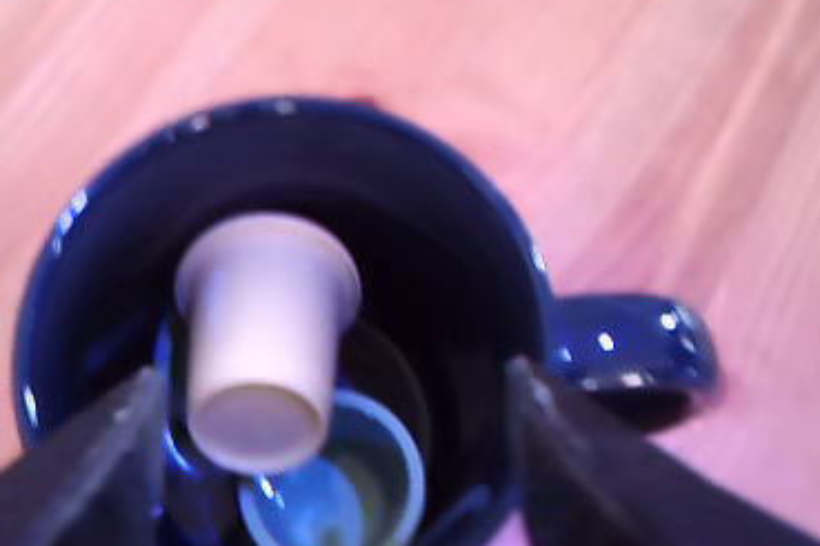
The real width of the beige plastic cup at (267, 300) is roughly 3 centimeters.
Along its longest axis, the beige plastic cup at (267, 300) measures 5 centimeters.
